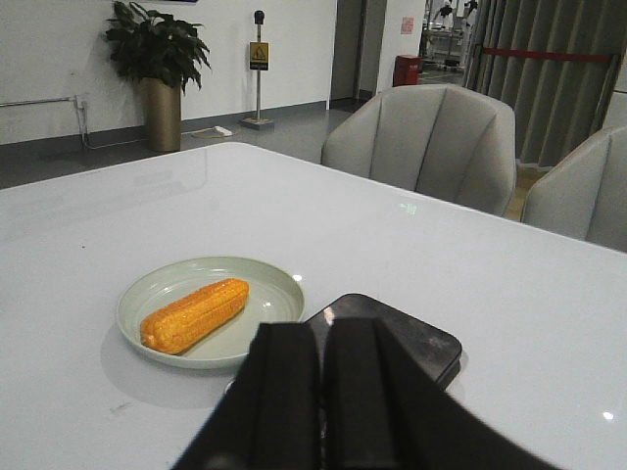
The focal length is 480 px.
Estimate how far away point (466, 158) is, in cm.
115.0
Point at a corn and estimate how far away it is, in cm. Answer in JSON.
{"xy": [194, 313], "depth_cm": 47.1}
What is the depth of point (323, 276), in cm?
63.6
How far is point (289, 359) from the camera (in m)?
0.09
